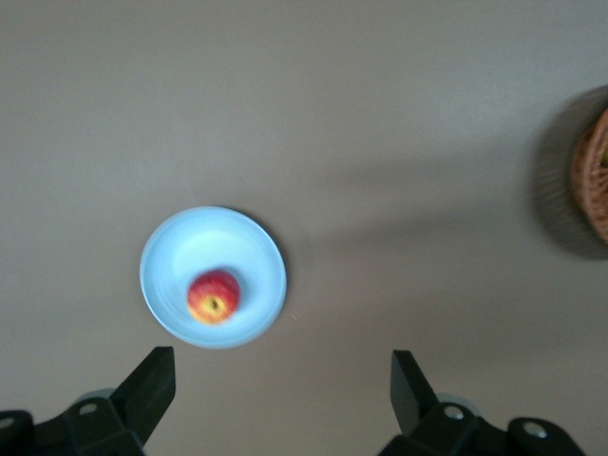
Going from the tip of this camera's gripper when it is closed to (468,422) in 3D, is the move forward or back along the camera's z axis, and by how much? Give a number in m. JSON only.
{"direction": "back", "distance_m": 0.063}

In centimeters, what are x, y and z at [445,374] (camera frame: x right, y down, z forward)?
(21.6, 22.3, 57.2)

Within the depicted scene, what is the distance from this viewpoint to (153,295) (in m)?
0.516

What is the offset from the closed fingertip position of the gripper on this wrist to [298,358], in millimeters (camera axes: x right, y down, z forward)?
(-2, 131, 396)

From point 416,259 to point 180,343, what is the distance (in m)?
0.372

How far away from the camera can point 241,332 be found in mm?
532

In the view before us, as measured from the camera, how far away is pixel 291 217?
1.713 ft

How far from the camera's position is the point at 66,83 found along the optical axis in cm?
48.3

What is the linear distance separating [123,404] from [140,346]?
493 millimetres

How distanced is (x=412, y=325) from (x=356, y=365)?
105 millimetres

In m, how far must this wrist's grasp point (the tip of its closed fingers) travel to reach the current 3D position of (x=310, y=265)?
0.372

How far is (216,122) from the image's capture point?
49.7 cm

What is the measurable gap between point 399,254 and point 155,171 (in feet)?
1.194

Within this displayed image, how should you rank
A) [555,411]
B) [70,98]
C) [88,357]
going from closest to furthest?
[70,98]
[88,357]
[555,411]

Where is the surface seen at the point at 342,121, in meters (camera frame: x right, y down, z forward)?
(0.048, -0.151, 0.501)

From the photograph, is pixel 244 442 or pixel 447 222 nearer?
pixel 447 222

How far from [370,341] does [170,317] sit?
0.972ft

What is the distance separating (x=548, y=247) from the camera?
541mm

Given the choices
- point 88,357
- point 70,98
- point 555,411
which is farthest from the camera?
point 555,411

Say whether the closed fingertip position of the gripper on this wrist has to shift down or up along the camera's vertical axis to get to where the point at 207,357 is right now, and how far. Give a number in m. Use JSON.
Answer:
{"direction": "down", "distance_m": 0.128}

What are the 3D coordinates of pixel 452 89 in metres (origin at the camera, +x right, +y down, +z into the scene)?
(0.198, -0.194, 0.498)

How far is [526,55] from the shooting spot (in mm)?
493

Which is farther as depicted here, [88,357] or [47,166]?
[88,357]

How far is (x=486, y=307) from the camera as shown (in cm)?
55.5

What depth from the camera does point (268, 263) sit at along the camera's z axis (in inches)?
20.56

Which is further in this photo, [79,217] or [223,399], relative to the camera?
[223,399]
